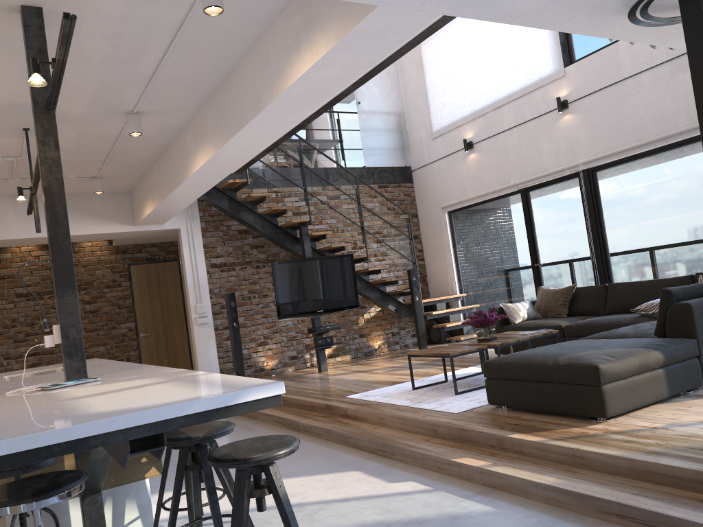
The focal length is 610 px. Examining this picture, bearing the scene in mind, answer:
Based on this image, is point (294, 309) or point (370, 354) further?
point (370, 354)

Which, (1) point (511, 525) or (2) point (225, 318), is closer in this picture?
(1) point (511, 525)

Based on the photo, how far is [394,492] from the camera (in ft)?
11.4

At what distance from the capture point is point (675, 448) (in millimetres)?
2906

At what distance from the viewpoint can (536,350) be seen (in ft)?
13.9

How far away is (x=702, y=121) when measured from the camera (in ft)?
8.22

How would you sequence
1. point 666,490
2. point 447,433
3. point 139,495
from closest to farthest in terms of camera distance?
point 666,490, point 139,495, point 447,433

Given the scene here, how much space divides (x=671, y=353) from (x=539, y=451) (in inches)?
47.6

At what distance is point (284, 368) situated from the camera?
8.65 m

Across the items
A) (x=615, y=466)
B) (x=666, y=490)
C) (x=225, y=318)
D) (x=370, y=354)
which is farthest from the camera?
(x=370, y=354)

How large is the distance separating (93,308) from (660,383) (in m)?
7.88

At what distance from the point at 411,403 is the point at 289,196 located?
15.7ft

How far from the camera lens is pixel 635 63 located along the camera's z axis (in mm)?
6543

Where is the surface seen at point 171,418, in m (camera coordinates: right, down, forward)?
(-0.50, 0.40, 1.68)

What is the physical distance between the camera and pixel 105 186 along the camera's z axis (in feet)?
24.2

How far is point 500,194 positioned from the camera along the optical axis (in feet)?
27.6

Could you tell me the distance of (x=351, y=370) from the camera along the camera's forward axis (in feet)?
25.4

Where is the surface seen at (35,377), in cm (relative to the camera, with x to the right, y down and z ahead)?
(-200, 66, 384)

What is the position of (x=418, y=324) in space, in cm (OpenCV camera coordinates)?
(94, 73, 854)

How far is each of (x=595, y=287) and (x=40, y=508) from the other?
6.04 m

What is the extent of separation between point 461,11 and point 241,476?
2058 millimetres

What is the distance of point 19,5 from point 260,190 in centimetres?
561

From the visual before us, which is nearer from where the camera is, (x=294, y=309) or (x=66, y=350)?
(x=66, y=350)
